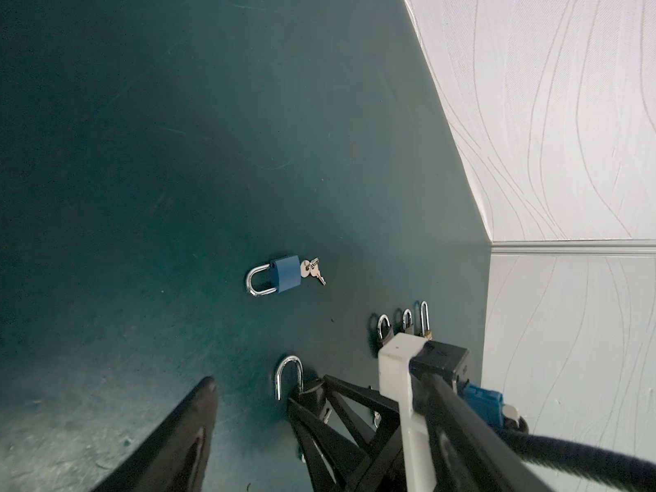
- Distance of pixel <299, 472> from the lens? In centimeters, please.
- Somewhere near 24.5 centimeters.
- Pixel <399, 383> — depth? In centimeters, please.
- Estimated at 15.7 centimeters.
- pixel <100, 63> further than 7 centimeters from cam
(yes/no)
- yes
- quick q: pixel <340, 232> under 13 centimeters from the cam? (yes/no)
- no
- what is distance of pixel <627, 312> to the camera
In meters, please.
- About 0.705 meters.
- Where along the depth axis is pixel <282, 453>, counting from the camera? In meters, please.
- Close to 0.230 meters.
